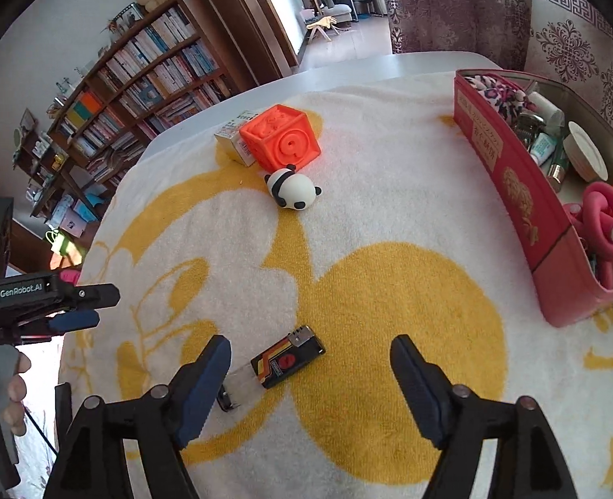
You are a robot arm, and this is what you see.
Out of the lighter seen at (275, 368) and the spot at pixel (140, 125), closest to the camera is the lighter seen at (275, 368).
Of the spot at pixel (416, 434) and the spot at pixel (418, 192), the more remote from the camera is the spot at pixel (418, 192).
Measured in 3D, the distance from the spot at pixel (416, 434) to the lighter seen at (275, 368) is 4.0 inches.
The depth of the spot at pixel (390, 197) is 8.1 inches.
